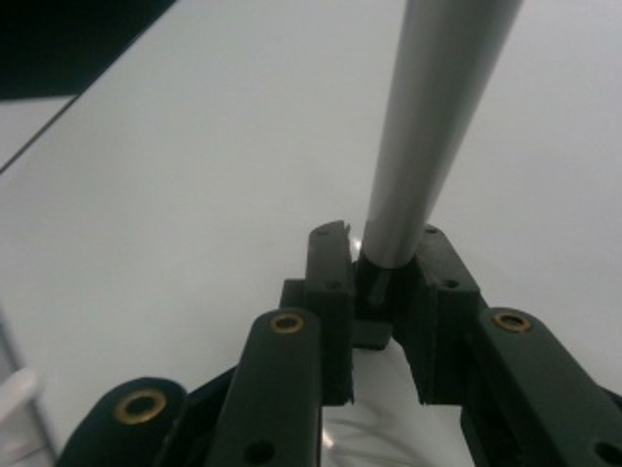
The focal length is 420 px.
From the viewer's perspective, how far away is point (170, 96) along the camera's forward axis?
0.630ft

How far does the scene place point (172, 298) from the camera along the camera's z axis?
14.5 cm

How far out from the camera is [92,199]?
18.2cm

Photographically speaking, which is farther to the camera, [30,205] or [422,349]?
[30,205]

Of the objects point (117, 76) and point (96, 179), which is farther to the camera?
point (117, 76)

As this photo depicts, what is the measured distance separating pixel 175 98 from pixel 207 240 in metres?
0.078

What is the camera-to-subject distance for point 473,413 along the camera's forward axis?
7.2 centimetres

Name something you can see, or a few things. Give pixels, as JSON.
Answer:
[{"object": "grey pen", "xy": [434, 117]}]

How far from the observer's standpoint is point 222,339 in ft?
0.429

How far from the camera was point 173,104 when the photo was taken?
0.619ft

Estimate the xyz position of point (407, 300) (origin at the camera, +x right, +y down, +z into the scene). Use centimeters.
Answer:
(2.1, 1.4, 9.0)

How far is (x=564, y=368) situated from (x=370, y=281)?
0.043m

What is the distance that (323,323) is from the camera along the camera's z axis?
0.255 ft

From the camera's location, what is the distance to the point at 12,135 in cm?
33.6

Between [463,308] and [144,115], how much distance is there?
169mm

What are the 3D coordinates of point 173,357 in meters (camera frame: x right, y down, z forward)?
(-0.043, 0.039, 0.135)

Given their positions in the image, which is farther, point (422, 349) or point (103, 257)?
point (103, 257)

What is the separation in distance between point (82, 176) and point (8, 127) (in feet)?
0.694
